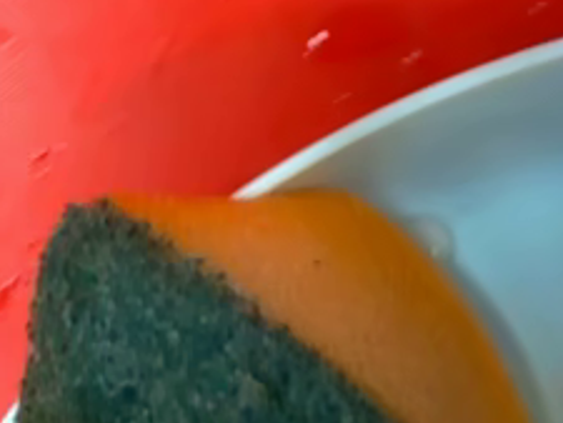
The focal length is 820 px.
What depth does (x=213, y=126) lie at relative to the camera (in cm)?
9.8

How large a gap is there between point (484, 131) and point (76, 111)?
46 millimetres

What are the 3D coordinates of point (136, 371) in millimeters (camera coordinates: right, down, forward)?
(-12, 13, 65)

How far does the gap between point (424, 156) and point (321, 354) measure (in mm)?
31

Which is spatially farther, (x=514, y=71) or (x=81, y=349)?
(x=514, y=71)

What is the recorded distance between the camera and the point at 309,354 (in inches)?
2.73

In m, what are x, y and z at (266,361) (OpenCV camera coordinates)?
(-0.001, 0.012, 0.067)

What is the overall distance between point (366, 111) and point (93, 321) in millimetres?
47

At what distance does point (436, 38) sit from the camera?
9.8 cm

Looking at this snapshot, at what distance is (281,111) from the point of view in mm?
98

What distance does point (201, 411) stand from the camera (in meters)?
0.07

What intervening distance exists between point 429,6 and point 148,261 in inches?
1.95

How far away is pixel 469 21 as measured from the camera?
0.323ft

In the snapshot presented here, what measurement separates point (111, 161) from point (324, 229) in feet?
0.10

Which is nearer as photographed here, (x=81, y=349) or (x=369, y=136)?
(x=81, y=349)

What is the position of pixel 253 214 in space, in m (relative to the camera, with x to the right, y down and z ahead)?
(-0.003, 0.000, 0.078)

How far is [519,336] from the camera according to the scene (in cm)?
9.8

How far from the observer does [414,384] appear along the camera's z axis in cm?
7.8

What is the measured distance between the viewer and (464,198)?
0.311ft

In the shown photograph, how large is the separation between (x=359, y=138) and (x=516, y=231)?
20 millimetres
